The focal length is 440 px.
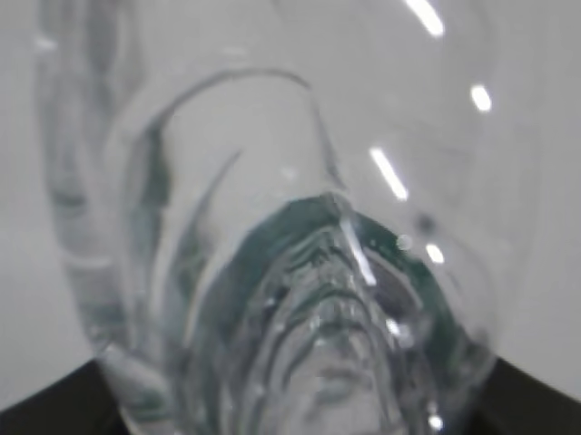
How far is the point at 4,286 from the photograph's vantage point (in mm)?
243

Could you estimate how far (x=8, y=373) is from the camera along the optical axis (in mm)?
241

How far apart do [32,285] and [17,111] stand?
0.100 meters

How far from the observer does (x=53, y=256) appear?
10.75 inches

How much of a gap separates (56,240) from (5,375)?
0.258 ft

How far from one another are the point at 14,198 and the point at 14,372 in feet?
0.311

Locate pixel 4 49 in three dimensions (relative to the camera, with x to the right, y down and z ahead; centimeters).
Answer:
(-16.3, -8.6, 25.3)

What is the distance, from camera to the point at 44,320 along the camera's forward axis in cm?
26.3

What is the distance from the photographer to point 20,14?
0.265 meters

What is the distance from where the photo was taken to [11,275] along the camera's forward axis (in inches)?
9.73

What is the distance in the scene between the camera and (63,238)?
0.280 m

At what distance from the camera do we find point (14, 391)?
0.242 m

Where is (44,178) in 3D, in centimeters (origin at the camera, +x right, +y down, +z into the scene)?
(-15.1, -1.4, 27.3)

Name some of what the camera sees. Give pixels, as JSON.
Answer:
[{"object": "bottle", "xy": [300, 273]}]
